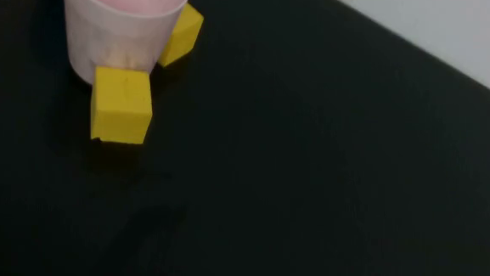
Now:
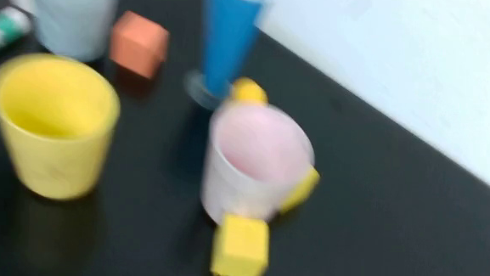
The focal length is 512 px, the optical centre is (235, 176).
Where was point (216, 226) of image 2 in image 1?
[91, 88]
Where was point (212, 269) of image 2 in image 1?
[93, 136]
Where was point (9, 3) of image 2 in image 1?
out of view
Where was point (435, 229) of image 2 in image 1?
[331, 72]
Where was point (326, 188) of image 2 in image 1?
[213, 39]
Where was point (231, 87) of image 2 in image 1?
out of view
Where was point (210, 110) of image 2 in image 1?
out of view
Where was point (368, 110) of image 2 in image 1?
out of view
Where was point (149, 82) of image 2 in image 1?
out of view
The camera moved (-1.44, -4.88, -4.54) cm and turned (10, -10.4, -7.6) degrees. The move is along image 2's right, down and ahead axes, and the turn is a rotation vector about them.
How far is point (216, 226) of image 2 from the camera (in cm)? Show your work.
Match in image 1: (91, 88)
Lens distortion: small
Without the rotation = (91, 88) rotated by (-10, 10.4, 7.6) degrees = (195, 168)
Parallax in y = 168 - 226 = -58 px
Pixels from centre = 168 - 176 = -8 px
Depth = (focal length * move down - pixels from centre * move ahead) / parallax = (512 * (-4.88) - (-8) * (-4.54)) / (-58) = (-2498.56 - 36.32) / (-58) = -2534.88 / (-58) = 43.7 cm
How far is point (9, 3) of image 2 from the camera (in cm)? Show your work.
Match in image 1: out of view, so can't triangulate
Estimated depth ~ 51.7 cm
